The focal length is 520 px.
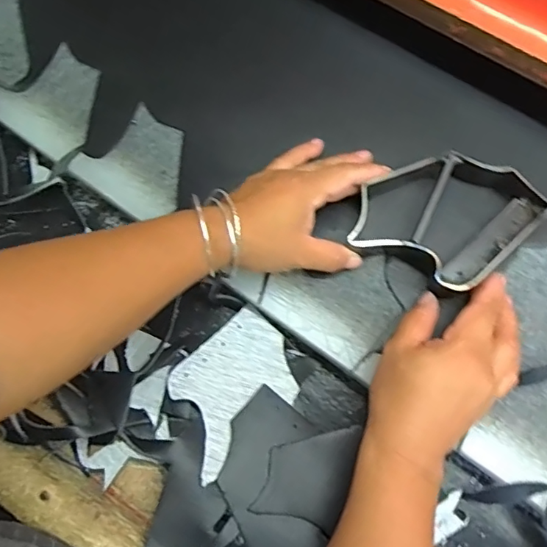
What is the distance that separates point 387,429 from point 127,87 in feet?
1.210

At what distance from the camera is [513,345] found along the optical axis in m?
0.373

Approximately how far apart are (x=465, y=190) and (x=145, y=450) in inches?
13.23

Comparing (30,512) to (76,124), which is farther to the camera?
(76,124)

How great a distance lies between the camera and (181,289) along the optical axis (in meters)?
0.363

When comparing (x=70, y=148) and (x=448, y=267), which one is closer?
(x=448, y=267)

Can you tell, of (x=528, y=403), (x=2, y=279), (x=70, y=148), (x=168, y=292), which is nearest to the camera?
(x=2, y=279)

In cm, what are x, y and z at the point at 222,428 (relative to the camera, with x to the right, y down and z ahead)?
(-4.1, 12.4, 41.3)

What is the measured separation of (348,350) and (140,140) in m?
0.260

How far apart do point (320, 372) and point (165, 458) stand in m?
0.142

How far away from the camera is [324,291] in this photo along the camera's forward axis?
0.424m

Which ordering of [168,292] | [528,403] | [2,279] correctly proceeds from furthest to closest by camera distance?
1. [528,403]
2. [168,292]
3. [2,279]

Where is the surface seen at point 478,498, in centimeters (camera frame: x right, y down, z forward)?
(15.8, 17.3, 39.8)

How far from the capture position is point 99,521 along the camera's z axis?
0.369 meters

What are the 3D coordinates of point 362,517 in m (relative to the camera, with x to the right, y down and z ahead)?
(0.057, 0.157, 0.333)

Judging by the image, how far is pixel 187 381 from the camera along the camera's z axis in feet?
1.394

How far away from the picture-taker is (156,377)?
0.425 m

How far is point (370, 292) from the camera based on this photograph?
0.423 m

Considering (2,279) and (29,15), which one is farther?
(29,15)

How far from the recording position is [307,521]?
390 millimetres

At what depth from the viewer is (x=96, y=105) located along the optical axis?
47.1cm

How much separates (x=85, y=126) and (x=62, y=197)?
2.71 inches

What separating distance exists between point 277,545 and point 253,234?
9.09 inches
